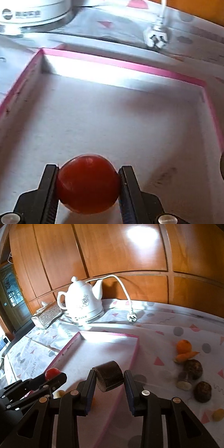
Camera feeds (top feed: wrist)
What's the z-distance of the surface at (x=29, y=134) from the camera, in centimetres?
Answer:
Roughly 20 cm.
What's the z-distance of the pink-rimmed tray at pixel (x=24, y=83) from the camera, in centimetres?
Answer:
Roughly 22 cm.
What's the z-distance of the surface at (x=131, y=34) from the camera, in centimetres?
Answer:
Roughly 37 cm.
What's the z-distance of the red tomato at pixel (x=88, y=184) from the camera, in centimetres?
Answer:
Roughly 10 cm.
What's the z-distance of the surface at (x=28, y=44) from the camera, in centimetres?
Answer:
Roughly 30 cm.
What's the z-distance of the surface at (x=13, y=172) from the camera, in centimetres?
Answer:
Roughly 17 cm.
